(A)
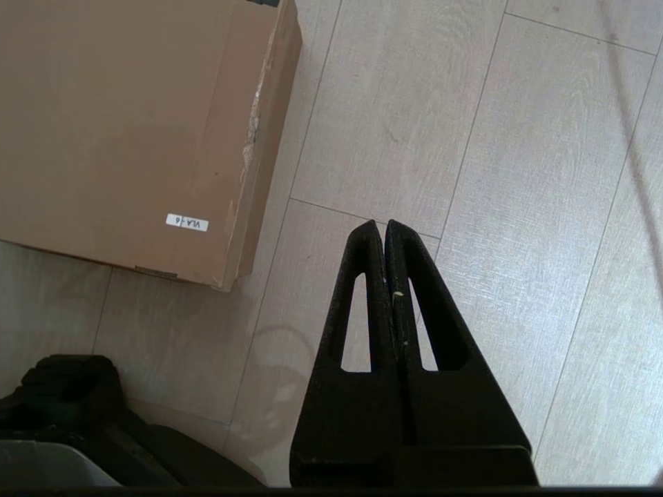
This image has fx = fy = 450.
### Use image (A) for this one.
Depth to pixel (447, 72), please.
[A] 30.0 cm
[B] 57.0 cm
B

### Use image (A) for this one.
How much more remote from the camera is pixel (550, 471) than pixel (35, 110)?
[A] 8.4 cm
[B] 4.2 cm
A

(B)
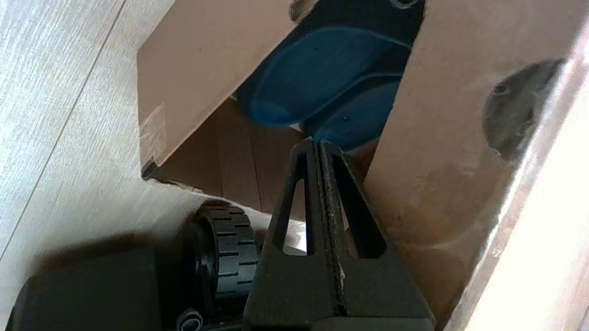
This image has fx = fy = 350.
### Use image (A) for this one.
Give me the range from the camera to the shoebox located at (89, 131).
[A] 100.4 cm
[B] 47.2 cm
B

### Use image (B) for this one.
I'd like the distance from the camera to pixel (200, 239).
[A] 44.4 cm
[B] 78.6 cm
A

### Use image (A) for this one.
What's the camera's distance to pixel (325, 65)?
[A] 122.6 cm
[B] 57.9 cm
B

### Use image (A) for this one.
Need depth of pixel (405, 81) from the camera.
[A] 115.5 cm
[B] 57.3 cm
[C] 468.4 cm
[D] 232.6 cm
B

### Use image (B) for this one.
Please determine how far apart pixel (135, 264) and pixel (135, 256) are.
1.3 cm

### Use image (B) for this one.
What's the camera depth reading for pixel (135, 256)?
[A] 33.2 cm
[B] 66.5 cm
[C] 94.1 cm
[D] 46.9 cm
D

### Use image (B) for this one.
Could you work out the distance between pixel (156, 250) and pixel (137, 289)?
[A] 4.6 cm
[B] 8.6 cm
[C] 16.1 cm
B

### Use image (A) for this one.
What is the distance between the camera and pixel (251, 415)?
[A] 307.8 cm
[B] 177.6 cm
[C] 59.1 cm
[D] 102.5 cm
C

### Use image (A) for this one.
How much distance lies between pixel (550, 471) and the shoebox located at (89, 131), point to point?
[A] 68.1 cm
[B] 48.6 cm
A

